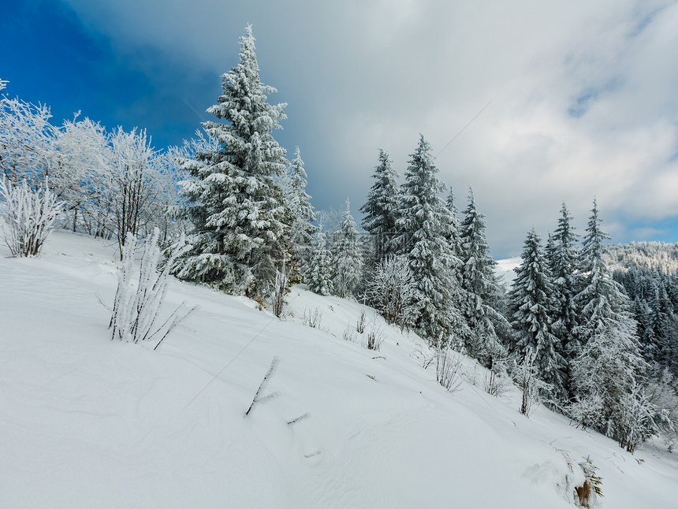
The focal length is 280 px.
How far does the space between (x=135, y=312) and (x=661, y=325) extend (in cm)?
4989

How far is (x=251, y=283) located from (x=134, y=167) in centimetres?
822

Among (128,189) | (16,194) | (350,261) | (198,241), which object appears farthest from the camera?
(350,261)

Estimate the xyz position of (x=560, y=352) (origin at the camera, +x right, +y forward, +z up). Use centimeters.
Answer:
(1426, 1773, -631)

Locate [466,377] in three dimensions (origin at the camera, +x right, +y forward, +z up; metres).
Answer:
(3.31, 7.18, -3.21)

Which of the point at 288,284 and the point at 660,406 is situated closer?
the point at 288,284

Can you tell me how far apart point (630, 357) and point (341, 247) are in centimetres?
1875

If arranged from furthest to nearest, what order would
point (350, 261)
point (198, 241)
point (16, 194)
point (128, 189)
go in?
1. point (350, 261)
2. point (128, 189)
3. point (198, 241)
4. point (16, 194)

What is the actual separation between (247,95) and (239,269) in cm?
677

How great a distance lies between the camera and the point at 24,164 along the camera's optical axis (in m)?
12.5

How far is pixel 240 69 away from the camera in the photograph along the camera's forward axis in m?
10.6

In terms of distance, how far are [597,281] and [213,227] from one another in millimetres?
21432

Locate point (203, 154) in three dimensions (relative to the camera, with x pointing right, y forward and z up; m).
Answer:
(-5.24, 10.70, 3.90)

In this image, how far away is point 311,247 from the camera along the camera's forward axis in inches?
984

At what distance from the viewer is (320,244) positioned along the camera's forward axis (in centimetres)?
2262

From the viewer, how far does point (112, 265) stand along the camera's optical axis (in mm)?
7066

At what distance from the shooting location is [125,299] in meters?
1.88

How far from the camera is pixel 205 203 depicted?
968 cm

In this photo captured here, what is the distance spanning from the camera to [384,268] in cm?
1591

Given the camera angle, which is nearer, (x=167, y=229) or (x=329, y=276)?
(x=167, y=229)

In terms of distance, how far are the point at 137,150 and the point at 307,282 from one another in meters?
14.7

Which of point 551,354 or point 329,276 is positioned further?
point 329,276

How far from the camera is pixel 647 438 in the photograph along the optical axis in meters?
14.0
